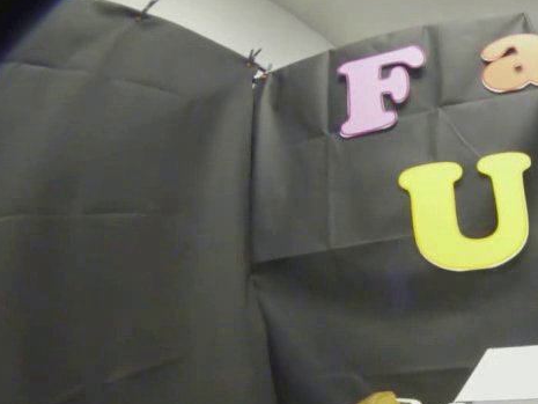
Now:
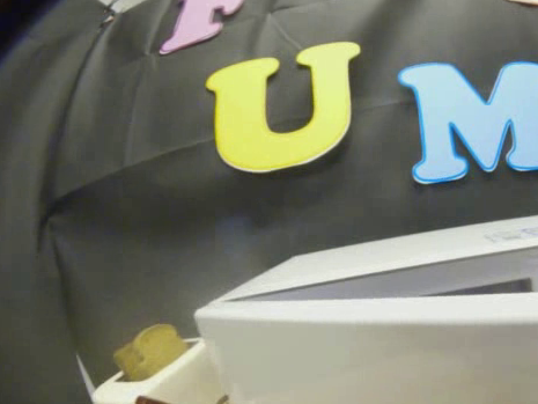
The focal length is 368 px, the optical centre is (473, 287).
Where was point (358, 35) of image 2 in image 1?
[525, 142]
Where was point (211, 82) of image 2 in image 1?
[402, 180]
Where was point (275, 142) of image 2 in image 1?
[468, 246]
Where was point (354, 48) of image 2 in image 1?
[525, 159]
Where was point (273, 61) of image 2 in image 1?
[457, 167]
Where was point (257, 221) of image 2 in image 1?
[450, 305]
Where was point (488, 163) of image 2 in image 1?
out of view
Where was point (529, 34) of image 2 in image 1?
out of view
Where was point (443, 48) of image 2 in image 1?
out of view
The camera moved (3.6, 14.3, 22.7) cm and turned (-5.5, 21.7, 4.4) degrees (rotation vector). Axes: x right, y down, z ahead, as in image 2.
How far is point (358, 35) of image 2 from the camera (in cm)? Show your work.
Match in image 1: (525, 142)
Lens distortion: too large to triangulate
Estimated depth ≈ 64.7 cm
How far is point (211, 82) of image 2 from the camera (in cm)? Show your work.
Match in image 1: (402, 180)
Lens distortion: too large to triangulate
Estimated depth ≈ 54.9 cm
